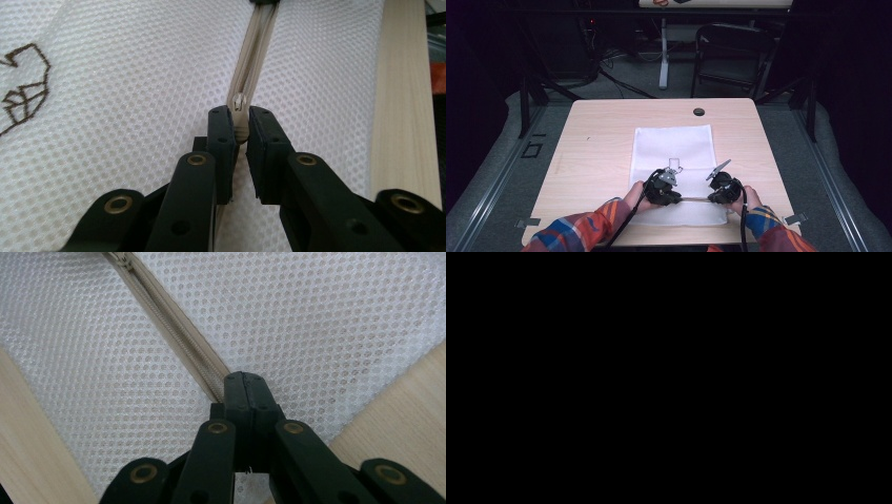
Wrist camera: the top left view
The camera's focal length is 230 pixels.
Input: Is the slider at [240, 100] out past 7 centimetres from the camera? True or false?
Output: True.
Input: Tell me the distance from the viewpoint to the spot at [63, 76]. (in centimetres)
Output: The spot at [63, 76] sits about 11.6 centimetres away.
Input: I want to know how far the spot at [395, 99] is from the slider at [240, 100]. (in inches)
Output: Just about 4.4 inches.
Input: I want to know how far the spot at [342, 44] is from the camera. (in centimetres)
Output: Roughly 15.8 centimetres.
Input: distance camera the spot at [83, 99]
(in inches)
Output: I'd say 4.5 inches.
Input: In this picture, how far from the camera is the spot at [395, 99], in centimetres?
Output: The depth is 14.9 centimetres.
